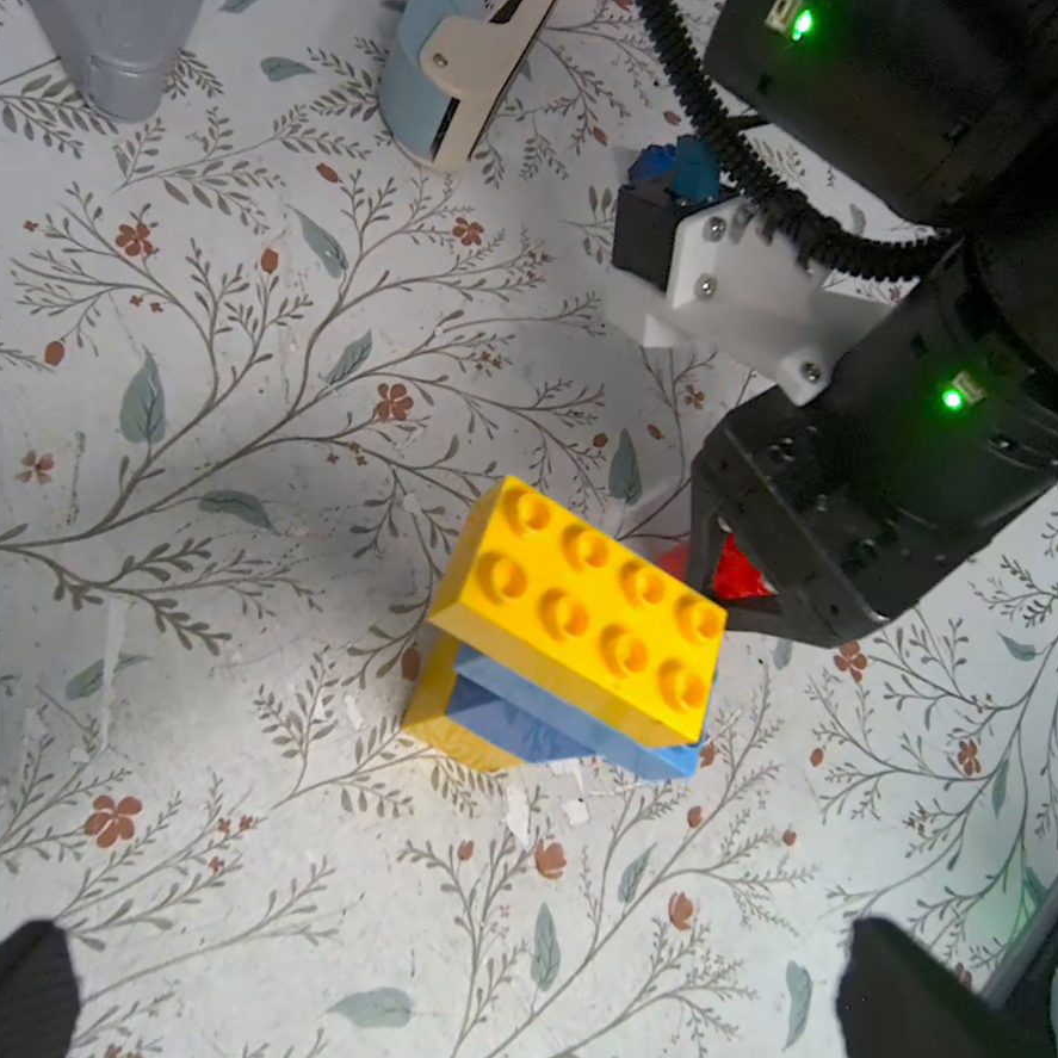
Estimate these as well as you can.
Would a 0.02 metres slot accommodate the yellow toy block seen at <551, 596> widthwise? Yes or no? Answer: no
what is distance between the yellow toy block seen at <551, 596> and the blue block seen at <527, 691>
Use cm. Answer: 3.1 centimetres
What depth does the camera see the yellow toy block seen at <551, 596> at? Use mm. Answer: 174 millimetres
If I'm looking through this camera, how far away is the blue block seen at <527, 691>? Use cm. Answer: 19.4 centimetres
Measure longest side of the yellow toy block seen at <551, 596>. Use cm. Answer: 6.5 centimetres
